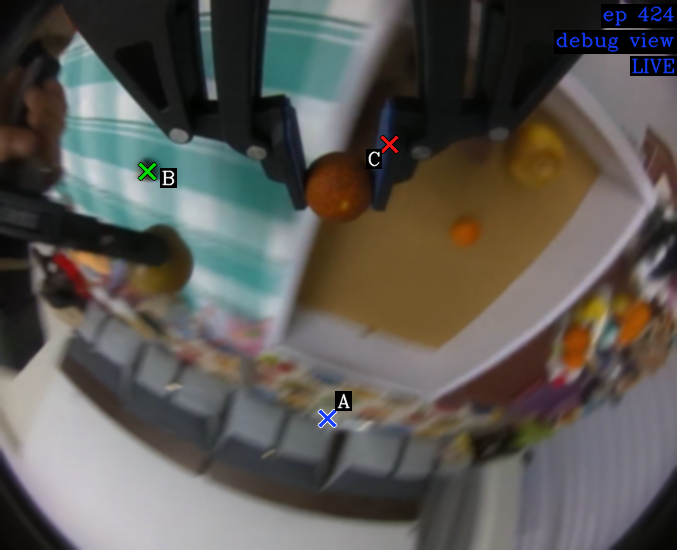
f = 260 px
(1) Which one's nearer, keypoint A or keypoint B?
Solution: Keypoint B is in front.
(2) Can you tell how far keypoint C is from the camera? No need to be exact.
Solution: 73 mm or so.
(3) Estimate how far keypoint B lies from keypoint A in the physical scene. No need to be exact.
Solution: I get 1143 mm.
